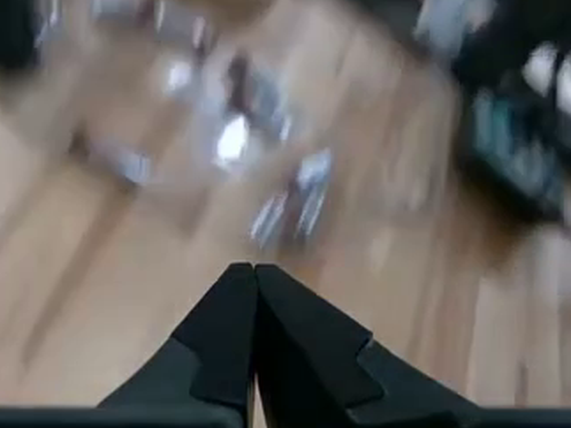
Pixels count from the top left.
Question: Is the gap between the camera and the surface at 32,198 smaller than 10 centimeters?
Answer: No

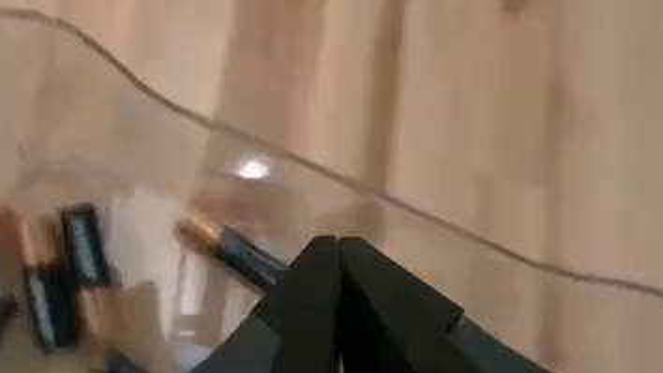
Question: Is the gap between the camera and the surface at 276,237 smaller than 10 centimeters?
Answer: No

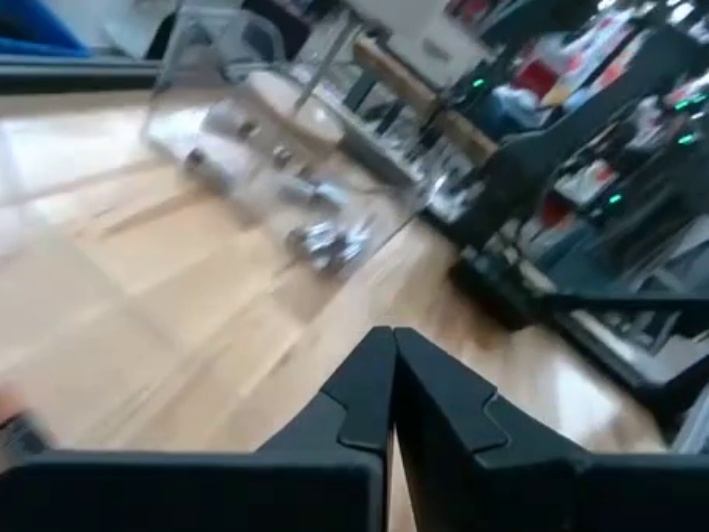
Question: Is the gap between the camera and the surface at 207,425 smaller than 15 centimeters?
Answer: No

